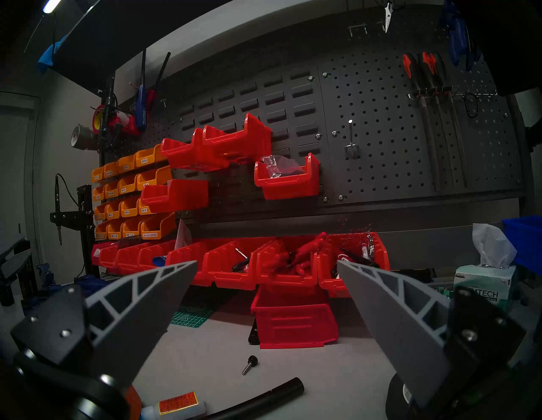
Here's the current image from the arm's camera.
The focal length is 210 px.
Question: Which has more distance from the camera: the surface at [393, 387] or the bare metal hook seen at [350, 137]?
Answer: The bare metal hook seen at [350, 137]

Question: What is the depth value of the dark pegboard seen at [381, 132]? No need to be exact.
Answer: 43 centimetres

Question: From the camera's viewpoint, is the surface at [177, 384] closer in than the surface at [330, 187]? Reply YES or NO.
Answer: YES

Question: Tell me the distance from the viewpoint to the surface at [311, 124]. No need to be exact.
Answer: 49 centimetres

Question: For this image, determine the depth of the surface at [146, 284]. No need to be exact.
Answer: 8 centimetres

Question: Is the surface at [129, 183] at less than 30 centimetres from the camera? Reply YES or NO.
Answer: NO

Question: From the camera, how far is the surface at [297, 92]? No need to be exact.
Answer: 50 centimetres

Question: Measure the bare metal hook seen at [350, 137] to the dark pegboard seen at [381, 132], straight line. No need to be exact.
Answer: 7 centimetres

